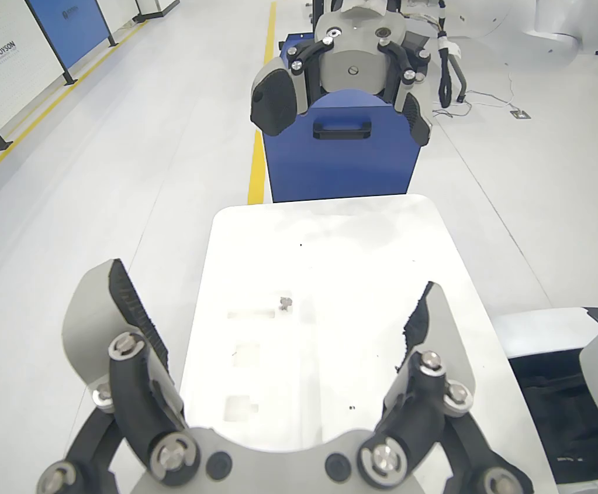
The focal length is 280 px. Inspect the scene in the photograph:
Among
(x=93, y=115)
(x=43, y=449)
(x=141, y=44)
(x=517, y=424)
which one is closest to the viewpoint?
(x=517, y=424)

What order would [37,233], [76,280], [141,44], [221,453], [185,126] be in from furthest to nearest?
[141,44] > [185,126] > [37,233] > [76,280] > [221,453]

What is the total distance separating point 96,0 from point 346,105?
524.9 cm

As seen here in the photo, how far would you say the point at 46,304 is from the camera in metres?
1.306

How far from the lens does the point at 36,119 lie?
2.727 metres

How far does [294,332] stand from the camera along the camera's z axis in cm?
54.8

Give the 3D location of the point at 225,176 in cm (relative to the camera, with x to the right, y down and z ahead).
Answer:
(-49.2, -47.3, 189.2)

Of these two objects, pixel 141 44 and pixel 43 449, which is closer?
pixel 43 449

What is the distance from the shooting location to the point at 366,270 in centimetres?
64.1

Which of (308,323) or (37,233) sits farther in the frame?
(37,233)

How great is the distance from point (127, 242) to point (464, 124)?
2.516 metres

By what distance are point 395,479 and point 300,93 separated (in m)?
0.270

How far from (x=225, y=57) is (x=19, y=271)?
10.098 feet

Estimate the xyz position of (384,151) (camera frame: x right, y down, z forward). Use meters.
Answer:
(0.222, -0.247, 0.759)

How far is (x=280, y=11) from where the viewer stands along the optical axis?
14.310ft

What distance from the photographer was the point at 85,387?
3.437ft

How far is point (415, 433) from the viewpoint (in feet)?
0.215

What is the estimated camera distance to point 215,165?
1.973 meters

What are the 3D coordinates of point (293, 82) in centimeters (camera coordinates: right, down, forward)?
(-0.4, -13.7, 24.1)

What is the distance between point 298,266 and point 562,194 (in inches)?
76.63

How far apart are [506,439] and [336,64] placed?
0.568 m

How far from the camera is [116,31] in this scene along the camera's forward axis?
439.8cm

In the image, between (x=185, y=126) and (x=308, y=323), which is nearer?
(x=308, y=323)
